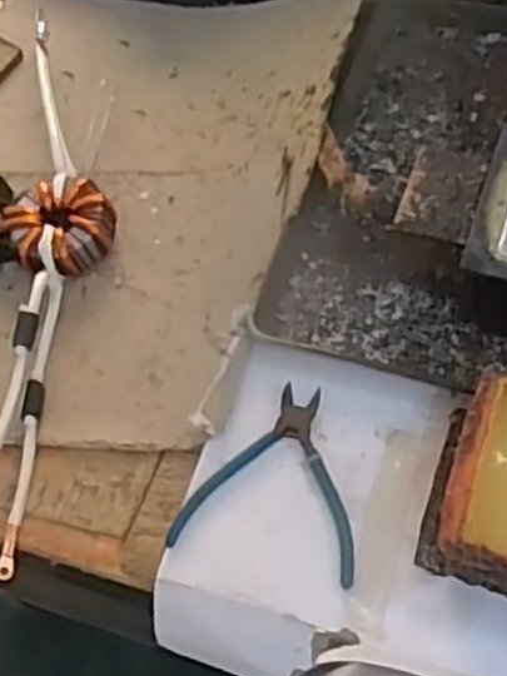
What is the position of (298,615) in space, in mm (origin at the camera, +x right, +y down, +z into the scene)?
(29, 179, 568)

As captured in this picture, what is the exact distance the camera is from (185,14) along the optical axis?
3.051ft

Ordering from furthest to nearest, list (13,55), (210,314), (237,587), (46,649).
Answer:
(46,649), (13,55), (210,314), (237,587)

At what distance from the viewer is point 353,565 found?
581 millimetres

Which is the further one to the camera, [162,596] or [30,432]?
[30,432]

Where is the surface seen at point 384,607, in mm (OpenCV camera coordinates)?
(85, 174, 563)

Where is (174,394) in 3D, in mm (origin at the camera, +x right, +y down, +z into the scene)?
(-60, 45, 699)

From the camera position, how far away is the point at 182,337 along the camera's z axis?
2.393 ft

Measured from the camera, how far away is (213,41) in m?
0.896

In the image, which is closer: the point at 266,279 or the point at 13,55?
the point at 266,279

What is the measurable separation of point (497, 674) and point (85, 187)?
50.6 centimetres

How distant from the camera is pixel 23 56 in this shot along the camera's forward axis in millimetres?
904

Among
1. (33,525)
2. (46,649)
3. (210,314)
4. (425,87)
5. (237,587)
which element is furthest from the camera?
(46,649)

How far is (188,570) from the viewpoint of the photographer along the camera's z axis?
23.44 inches

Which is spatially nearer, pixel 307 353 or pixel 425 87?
pixel 307 353

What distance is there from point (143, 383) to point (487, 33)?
0.458 m

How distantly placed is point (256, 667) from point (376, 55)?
0.551m

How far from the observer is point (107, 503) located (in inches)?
26.01

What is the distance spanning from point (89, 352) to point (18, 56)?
0.349 metres

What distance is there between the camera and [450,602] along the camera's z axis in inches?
22.16

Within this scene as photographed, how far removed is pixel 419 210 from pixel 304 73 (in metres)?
0.219

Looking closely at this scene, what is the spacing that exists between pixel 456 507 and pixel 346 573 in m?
0.094

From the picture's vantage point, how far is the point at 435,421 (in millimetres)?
628
